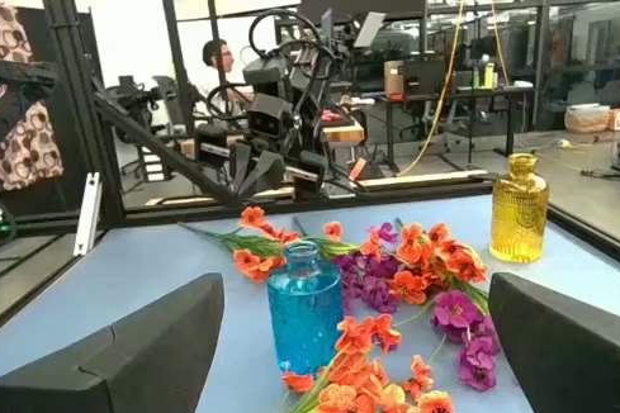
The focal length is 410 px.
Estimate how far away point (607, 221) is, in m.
2.784
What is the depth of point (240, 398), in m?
0.331
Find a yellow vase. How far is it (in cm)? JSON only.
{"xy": [523, 189], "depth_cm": 48.9}
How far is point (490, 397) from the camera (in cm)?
31.4
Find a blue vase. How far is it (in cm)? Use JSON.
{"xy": [302, 283], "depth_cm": 32.7}
